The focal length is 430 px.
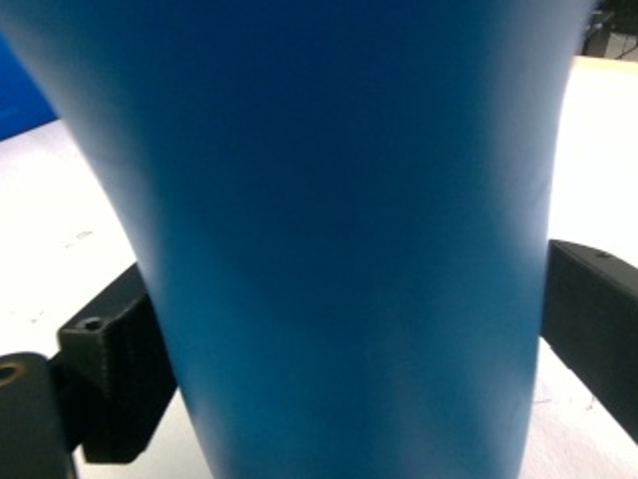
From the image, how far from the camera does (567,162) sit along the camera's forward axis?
0.754 feet

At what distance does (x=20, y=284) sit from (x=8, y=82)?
22.9 centimetres

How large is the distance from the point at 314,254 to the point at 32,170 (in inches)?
13.24

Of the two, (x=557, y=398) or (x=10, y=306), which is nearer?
(x=557, y=398)

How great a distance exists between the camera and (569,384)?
5.31 inches

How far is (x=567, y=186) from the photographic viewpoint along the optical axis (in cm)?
21.3

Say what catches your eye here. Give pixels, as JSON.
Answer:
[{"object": "bottle", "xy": [347, 200]}]

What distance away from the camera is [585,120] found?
262 millimetres

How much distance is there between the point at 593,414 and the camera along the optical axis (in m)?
0.128

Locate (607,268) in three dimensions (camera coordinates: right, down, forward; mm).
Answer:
(54, 5, 79)

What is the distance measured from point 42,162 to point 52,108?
88 millimetres

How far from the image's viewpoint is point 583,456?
11.9 centimetres

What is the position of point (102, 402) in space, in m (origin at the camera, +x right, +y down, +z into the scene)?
(-0.033, 0.025, 0.067)

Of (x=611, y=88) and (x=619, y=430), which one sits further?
(x=611, y=88)

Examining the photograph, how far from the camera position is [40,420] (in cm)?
5.2

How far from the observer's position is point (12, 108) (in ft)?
1.182
